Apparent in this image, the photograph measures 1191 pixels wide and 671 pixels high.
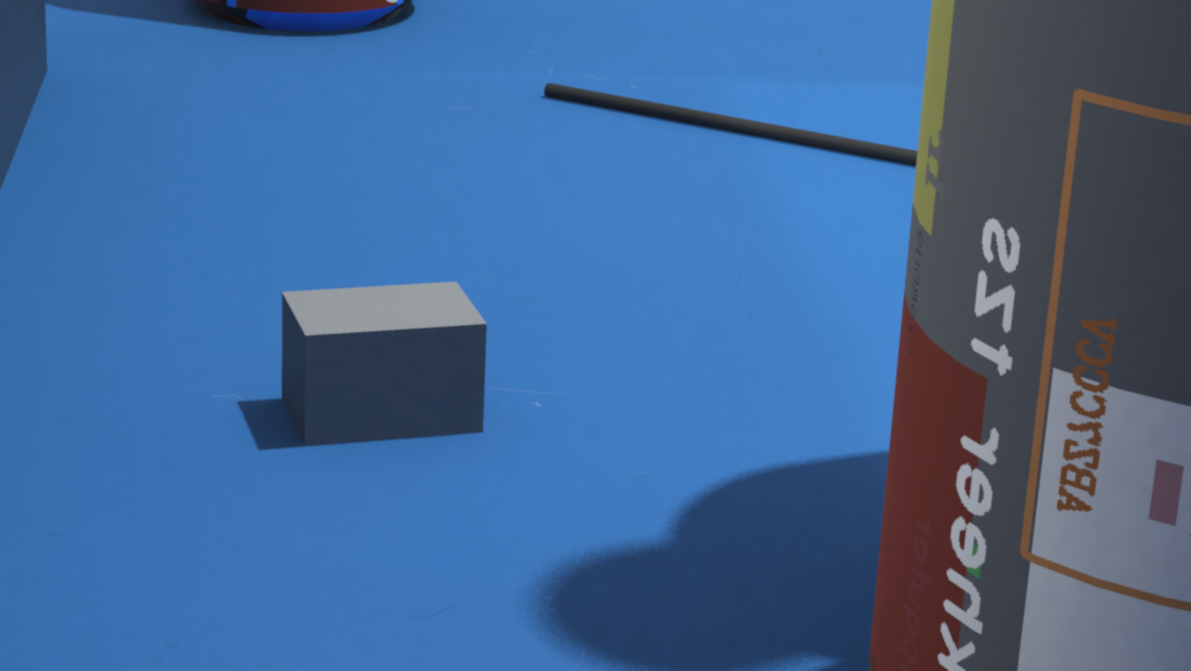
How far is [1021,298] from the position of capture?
27.0 centimetres

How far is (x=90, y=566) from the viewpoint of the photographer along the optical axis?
355mm

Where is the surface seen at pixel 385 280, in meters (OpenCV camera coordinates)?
(-0.038, -0.010, 0.466)

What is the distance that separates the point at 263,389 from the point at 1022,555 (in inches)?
6.74

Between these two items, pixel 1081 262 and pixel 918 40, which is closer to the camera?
pixel 1081 262

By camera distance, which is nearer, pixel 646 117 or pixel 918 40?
pixel 646 117

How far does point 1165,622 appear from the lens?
26.9 cm

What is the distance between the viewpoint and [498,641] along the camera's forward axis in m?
0.340

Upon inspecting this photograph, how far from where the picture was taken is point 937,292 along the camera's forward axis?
0.933ft

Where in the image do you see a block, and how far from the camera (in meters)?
(383, 363), 0.395 meters

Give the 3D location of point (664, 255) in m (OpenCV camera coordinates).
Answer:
(0.013, -0.015, 0.486)

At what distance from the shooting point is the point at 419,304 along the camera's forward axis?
1.326 feet

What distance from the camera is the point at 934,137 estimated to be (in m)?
0.284

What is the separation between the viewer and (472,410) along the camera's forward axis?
1.320ft

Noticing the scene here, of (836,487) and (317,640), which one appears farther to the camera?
(836,487)

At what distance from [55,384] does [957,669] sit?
180 millimetres

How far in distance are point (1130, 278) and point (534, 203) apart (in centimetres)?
26.1

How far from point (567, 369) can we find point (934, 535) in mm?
148
